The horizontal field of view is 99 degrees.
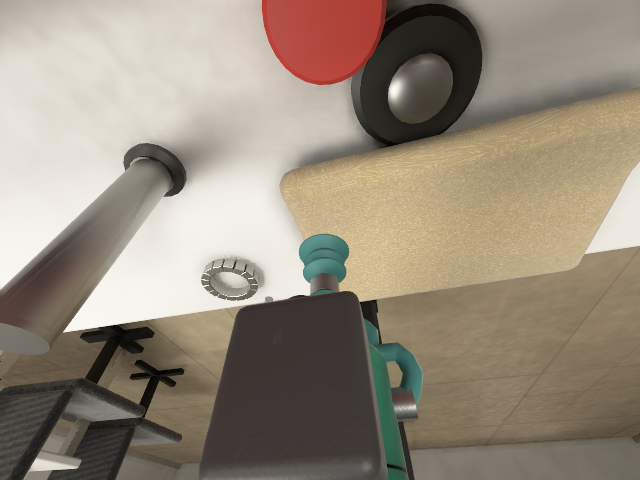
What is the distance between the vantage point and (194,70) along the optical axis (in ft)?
0.71

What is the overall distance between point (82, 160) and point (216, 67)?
16.9 cm

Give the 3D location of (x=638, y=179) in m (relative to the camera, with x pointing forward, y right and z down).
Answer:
(0.287, 0.334, -0.064)

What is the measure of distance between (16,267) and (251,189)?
0.36 m

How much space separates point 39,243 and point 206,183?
24.6 cm

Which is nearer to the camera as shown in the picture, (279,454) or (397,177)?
(279,454)

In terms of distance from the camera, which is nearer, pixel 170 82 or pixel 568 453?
pixel 170 82

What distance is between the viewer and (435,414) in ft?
11.20

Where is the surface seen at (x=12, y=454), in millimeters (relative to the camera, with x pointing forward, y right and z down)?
(1156, -1301, 908)

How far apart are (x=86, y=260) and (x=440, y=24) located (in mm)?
279

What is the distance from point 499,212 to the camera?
0.27m

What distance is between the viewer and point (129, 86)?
224 millimetres

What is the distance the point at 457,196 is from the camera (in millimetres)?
253

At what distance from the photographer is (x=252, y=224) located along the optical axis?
32.3 centimetres

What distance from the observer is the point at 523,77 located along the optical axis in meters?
0.22

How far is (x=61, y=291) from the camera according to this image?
15.4 centimetres

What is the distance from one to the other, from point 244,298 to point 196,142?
0.744 feet

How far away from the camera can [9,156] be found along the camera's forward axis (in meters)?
0.26

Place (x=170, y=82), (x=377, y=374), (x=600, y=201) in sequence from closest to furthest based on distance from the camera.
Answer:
(x=377, y=374) → (x=170, y=82) → (x=600, y=201)

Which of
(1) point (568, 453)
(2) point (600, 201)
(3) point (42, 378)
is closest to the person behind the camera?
(2) point (600, 201)

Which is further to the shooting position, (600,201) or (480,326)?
(480,326)

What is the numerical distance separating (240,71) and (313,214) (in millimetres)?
131

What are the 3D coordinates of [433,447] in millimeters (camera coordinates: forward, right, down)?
(4676, 1942, 3551)
